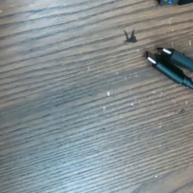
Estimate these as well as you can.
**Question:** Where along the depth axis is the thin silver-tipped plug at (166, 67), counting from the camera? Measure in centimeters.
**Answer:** 20.5 centimeters or so.

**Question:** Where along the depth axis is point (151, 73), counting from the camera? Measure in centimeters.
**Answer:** 21.4 centimeters or so.

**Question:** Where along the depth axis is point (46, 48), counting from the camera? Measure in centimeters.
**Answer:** 18.7 centimeters or so.

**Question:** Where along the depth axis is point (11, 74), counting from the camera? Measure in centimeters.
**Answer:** 18.6 centimeters or so.

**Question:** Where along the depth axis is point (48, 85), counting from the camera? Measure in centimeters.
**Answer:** 19.5 centimeters or so.

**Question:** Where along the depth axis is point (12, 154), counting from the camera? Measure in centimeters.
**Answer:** 20.3 centimeters or so.

